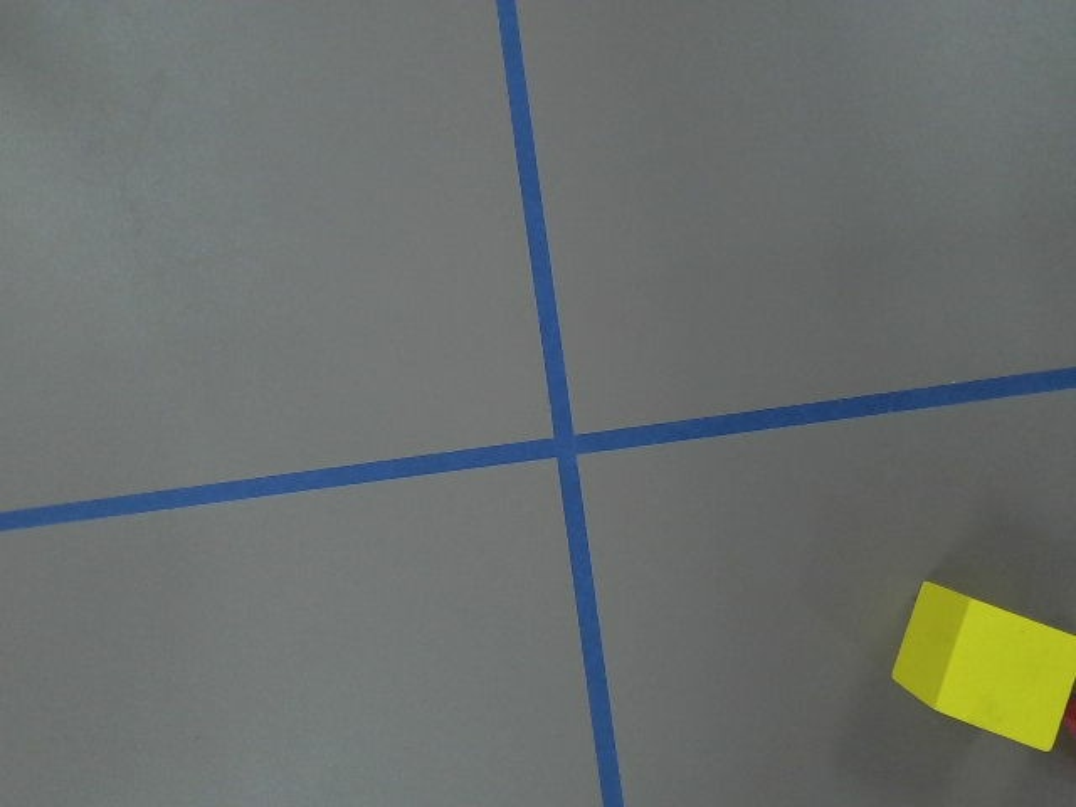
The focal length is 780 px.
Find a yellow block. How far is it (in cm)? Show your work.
Location: (981, 663)
Opposite edges: (967, 720), (1007, 612)
Size in pixels = sqrt((1007 - 967)^2 + (720 - 612)^2) = 115 px
Actual size ≈ 4.8 cm
Distance from the camera = focal length * actual size / size in pixels = 780 * 4.8 / 115 = 32.6 cm
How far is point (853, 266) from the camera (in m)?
0.387
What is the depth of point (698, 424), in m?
0.389
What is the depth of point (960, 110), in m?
0.386
